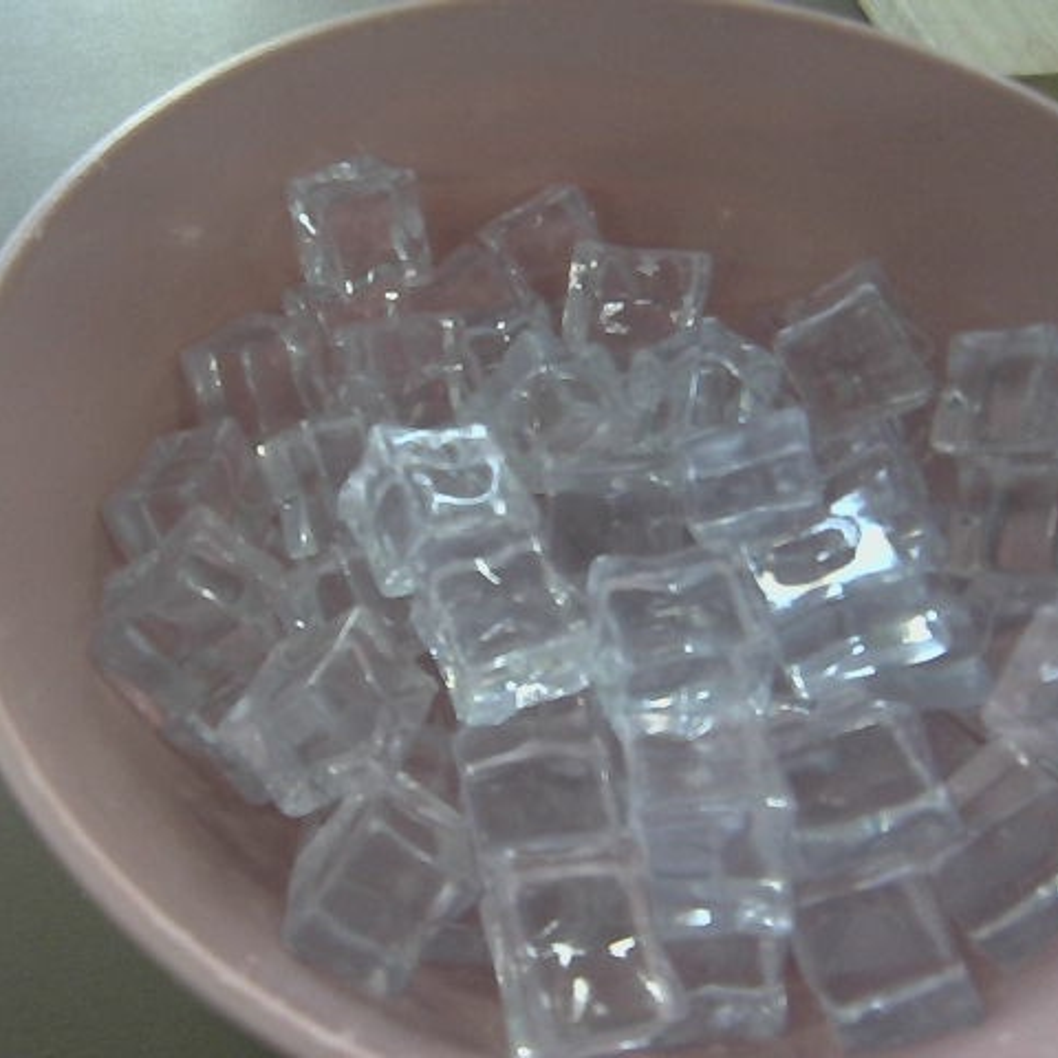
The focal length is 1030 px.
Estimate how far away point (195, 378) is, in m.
0.210
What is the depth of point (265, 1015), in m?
0.124
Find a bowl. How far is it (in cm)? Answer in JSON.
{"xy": [770, 137], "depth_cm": 21.8}
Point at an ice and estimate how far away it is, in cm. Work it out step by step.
Pixel: (355, 210)
Opposite edges: (295, 236), (419, 212)
Size in the image = √((419 − 295)² + (236 − 212)²) = 126 px
Physical size ≈ 2.7 cm
Depth = focal length × physical size / size in the image = 1030 × 2.7 / 126 = 22.1 cm
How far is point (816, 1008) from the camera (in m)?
0.156
